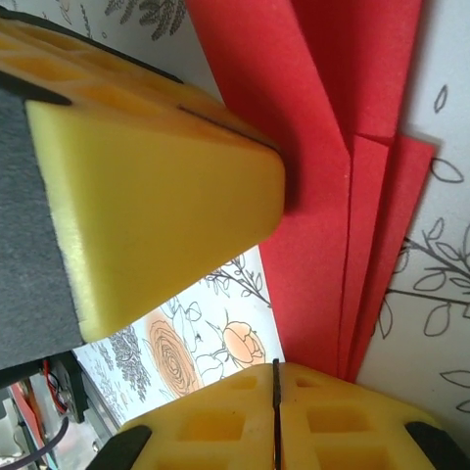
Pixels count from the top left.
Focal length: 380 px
Query: Distance and direction, both horizontal and vertical, from the gripper's aim to the creased red paper sheet at [253, 41]? No need to be exact.
Result: Left 0 cm and up 7 cm.
